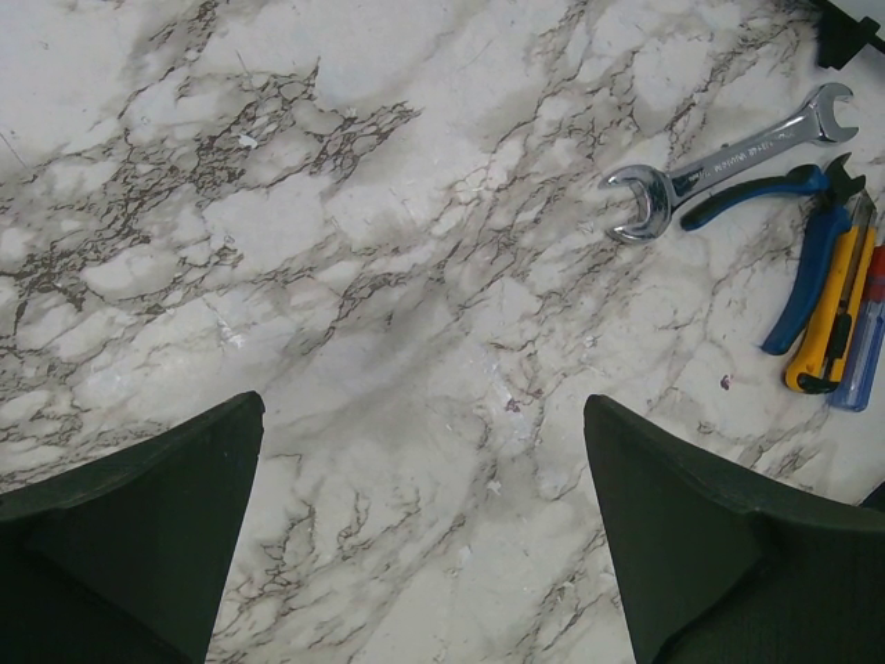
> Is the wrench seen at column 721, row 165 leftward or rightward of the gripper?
Right.
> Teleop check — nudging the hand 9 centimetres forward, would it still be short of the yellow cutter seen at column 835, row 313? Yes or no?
Yes.
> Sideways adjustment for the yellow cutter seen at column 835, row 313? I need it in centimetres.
Right 26.9 centimetres.
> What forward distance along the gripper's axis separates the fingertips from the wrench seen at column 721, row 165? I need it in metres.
0.226 metres.
